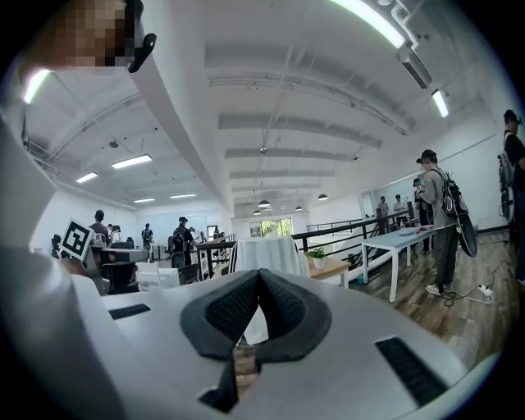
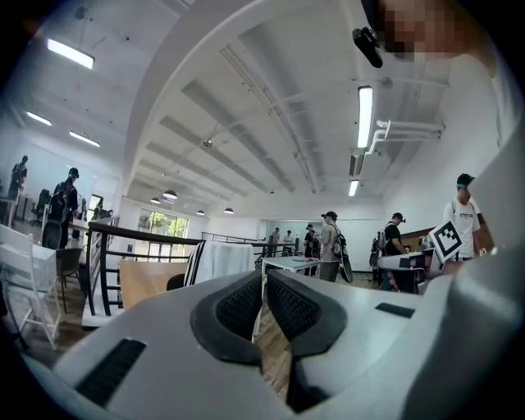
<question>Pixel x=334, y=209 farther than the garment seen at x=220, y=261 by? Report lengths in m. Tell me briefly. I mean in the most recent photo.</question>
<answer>About 4.56 m.</answer>
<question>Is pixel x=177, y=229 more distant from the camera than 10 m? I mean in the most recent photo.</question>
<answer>Nope</answer>
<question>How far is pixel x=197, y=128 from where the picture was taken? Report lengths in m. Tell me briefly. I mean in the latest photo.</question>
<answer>Around 2.75 m.</answer>
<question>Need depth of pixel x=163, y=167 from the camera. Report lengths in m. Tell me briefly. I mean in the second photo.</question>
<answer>That's 4.39 m.</answer>
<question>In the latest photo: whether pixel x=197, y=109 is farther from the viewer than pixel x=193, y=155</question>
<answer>Nope</answer>
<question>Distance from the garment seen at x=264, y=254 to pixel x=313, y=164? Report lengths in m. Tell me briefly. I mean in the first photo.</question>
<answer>It's about 5.45 m.</answer>
